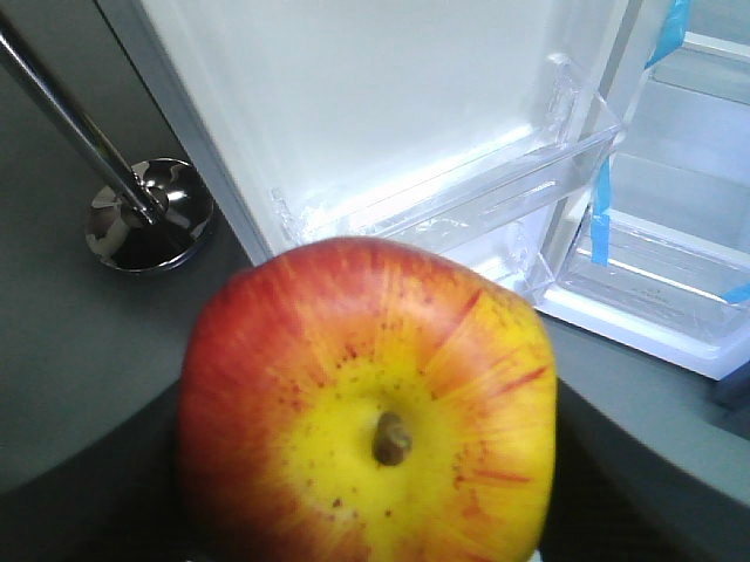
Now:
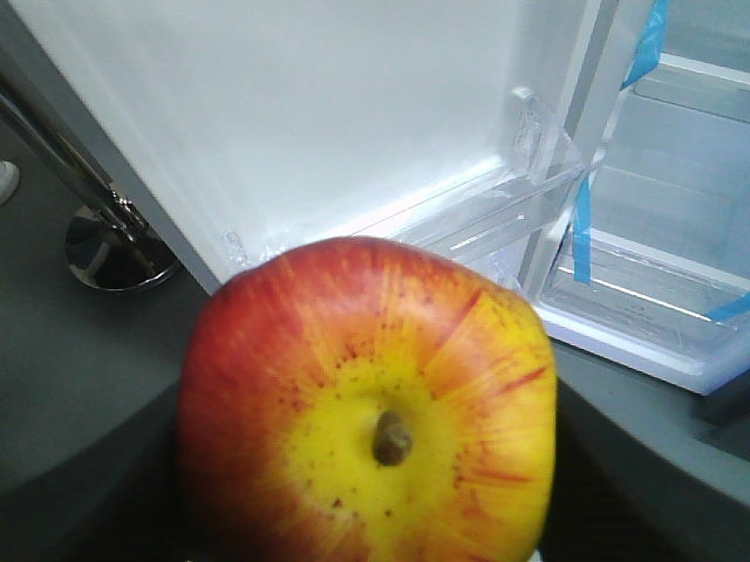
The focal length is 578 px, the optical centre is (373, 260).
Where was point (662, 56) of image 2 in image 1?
[687, 34]
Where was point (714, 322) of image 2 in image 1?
[730, 304]
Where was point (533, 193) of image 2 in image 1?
[564, 156]
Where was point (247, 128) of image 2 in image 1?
[299, 81]
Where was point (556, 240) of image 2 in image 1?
[575, 221]
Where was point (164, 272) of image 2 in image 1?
[184, 252]
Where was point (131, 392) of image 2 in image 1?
[150, 370]
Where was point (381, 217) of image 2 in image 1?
[414, 182]
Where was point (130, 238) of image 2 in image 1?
[150, 220]
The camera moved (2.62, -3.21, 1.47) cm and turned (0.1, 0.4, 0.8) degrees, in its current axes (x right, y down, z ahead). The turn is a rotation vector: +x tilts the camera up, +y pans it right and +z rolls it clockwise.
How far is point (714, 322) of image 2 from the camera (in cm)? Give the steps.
Same point in image 1: (730, 304)
Lens distortion: small
With the camera's turn undone = (730, 304) rotated by (-0.1, -0.4, -0.8) degrees = (725, 300)
Parallax in y = 300 - 322 = -22 px
Pixels from centre = 300 - 260 = 40 px
Depth = (focal length * move down - pixels from centre * move ahead) / parallax = (578 * (-3.21) - 40 * 1.47) / (-22) = (-1855.38 - 58.8) / (-22) = -1914.18 / (-22) = 87.0 cm
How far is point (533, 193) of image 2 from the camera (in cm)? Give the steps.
Same point in image 1: (564, 156)
Lens distortion: small
With the camera's turn undone = (564, 156) rotated by (-0.1, -0.4, -0.8) degrees = (558, 155)
Parallax in y = 155 - 193 = -38 px
Pixels from centre = 155 - 260 = -105 px
Depth = (focal length * move down - pixels from centre * move ahead) / parallax = (578 * (-3.21) - (-105) * 1.47) / (-38) = (-1855.38 - (-154.35)) / (-38) = -1701.03 / (-38) = 44.8 cm
